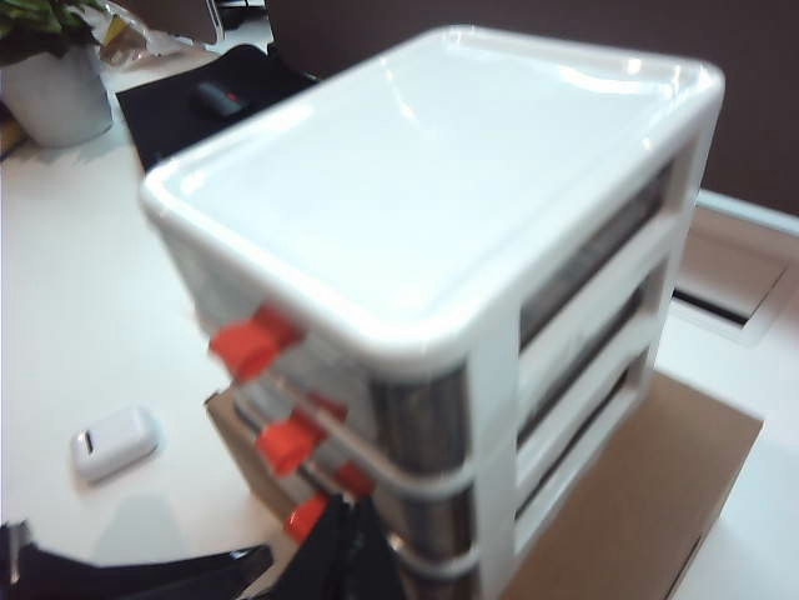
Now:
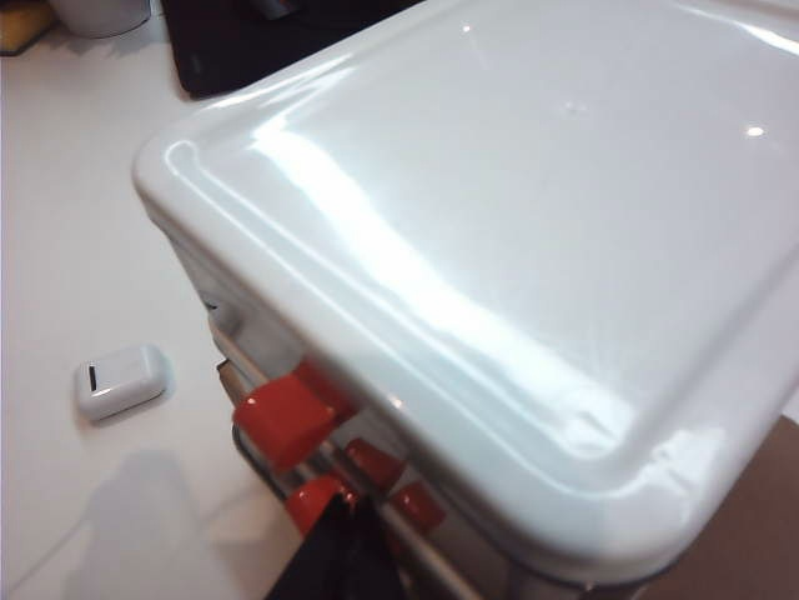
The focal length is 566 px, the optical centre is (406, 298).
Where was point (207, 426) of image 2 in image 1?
[198, 472]
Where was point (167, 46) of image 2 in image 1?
[132, 148]
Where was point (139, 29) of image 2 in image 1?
[103, 136]
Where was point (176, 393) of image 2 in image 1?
[167, 450]
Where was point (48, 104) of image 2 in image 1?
[23, 209]
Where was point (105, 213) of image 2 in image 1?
[86, 298]
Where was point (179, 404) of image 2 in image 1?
[170, 456]
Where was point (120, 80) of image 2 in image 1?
[90, 182]
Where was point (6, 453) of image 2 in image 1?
[11, 520]
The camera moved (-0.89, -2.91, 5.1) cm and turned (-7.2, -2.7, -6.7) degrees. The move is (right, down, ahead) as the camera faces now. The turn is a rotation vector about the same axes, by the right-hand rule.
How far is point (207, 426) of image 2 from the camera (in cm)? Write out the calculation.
Same point in image 1: (198, 472)
Lens distortion: small
With the camera's turn undone = (198, 472) rotated by (7.2, 2.7, 6.7) degrees = (219, 372)
Parallax in y = 372 - 426 = -54 px
Pixels from centre = 372 - 298 = 74 px
Depth = (focal length * move down - pixels from centre * move ahead) / parallax = (566 * (-2.91) - 74 * 5.1) / (-54) = (-1647.06 - 377.4) / (-54) = -2024.46 / (-54) = 37.5 cm
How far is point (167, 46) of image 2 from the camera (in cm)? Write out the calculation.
Same point in image 1: (132, 148)
Lens distortion: small
With the camera's turn undone = (132, 148) rotated by (7.2, 2.7, 6.7) degrees = (176, 42)
Parallax in x = 176 - 167 = 9 px, too small to triangulate
Depth by eye ~ 76.0 cm
